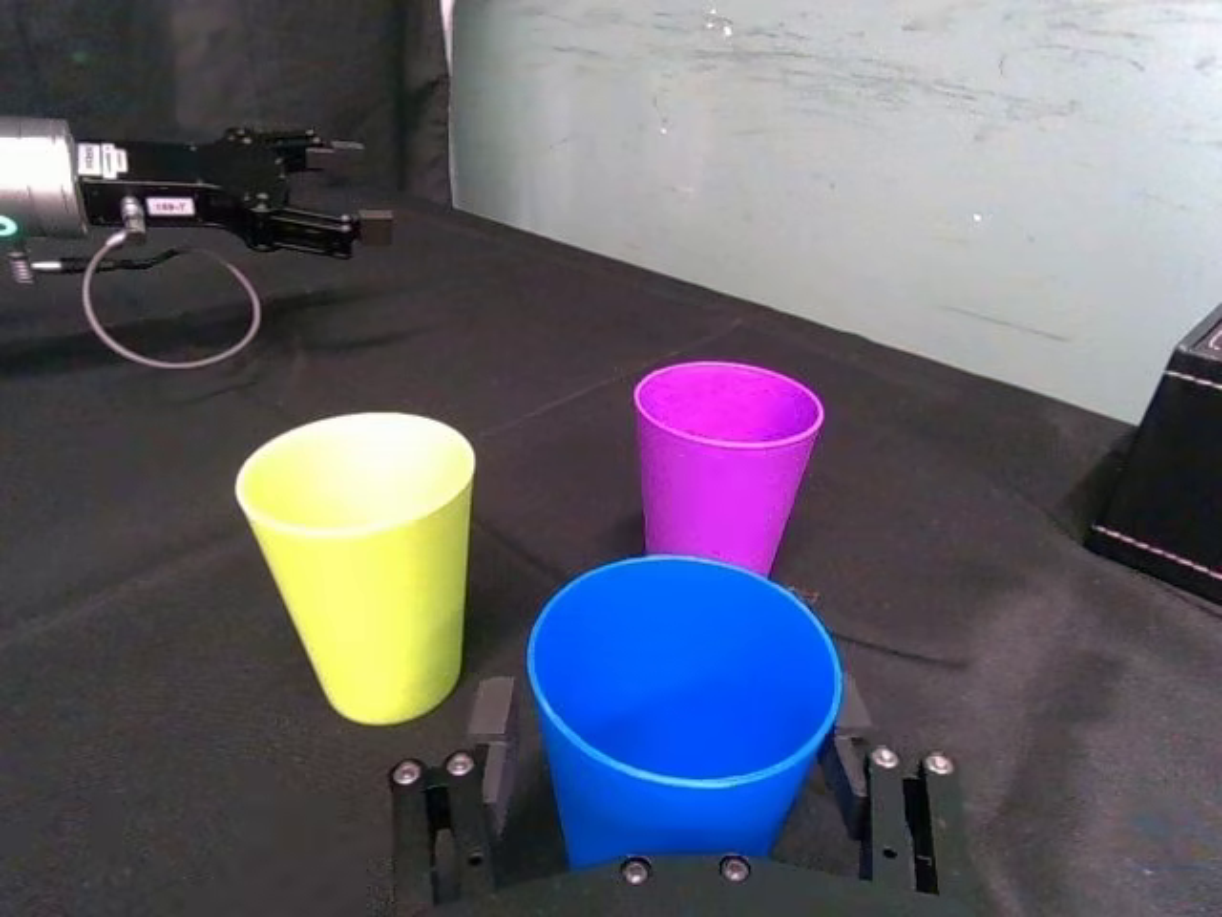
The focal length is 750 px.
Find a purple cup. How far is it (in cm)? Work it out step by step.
Position in the image: (718, 488)
Edges: (640, 448), (801, 478)
Span in the image = √((801 − 640)² + (478 − 448)²) = 164 px
True span ≈ 5.4 cm
Depth = focal length × true span ÷ span in the image = 750 × 5.4 ÷ 164 = 24.7 cm
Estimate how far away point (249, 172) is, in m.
0.405
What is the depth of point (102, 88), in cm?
69.7
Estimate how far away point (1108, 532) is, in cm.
32.0
